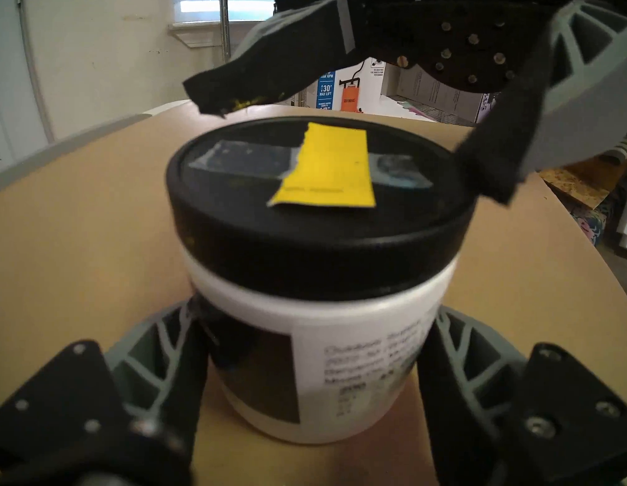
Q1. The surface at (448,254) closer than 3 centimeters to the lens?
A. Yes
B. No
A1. B

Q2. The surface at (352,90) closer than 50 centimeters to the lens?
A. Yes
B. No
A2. B

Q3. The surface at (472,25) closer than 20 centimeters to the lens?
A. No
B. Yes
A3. B

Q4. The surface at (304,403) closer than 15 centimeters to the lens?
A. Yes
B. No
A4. A

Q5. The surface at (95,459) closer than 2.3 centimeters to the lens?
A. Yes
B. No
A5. B

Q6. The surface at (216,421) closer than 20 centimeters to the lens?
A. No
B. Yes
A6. B

